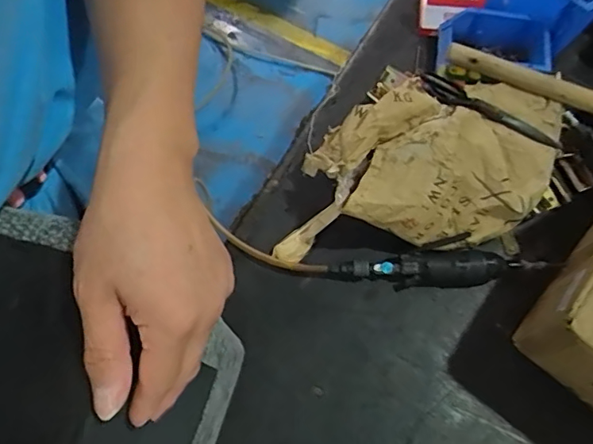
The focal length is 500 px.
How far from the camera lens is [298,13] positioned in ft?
4.492

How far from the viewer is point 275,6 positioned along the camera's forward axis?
1393 mm

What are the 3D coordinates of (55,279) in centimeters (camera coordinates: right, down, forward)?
(-13.8, 3.3, 28.6)

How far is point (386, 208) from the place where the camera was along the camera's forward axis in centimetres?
67.3

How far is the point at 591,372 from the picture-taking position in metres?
0.576

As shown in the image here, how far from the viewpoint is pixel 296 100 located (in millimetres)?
1297

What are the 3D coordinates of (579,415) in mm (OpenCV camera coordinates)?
(373, 255, 660)

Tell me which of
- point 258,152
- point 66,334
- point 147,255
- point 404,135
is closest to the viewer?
point 147,255

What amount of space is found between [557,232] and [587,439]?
11.27 inches

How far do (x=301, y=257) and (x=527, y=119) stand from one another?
0.392m

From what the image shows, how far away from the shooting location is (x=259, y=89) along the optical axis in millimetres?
1338

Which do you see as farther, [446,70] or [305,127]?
[305,127]

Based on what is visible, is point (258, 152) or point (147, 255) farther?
point (258, 152)

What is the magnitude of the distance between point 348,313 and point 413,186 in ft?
0.682

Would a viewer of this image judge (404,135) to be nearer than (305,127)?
Yes

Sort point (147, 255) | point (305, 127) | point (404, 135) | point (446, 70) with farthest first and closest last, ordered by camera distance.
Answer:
point (305, 127), point (446, 70), point (404, 135), point (147, 255)

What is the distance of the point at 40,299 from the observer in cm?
28.3

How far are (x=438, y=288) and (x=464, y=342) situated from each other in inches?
3.26

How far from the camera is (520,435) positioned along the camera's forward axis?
2.214 ft

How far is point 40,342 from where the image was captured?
0.910ft

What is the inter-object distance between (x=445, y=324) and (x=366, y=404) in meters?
0.161

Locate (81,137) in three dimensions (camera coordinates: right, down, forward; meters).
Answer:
(-0.170, -0.067, 0.397)

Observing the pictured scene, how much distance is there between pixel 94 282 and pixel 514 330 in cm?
62.2
